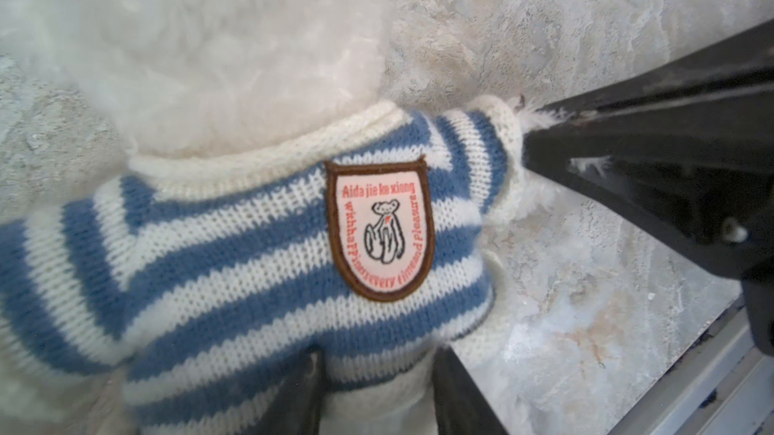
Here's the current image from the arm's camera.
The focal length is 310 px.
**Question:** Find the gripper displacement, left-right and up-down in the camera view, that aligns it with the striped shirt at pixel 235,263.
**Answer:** 3 cm left and 4 cm up.

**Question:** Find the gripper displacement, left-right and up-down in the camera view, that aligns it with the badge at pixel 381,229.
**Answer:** 0 cm right and 4 cm up.

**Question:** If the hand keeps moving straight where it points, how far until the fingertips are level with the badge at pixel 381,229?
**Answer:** 1 cm.

